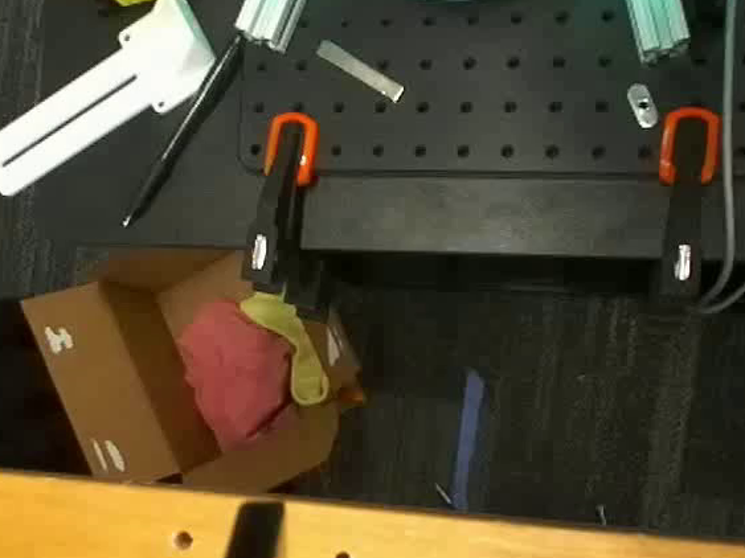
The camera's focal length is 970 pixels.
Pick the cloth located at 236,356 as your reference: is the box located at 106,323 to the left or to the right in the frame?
left
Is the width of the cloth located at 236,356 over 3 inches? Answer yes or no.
yes
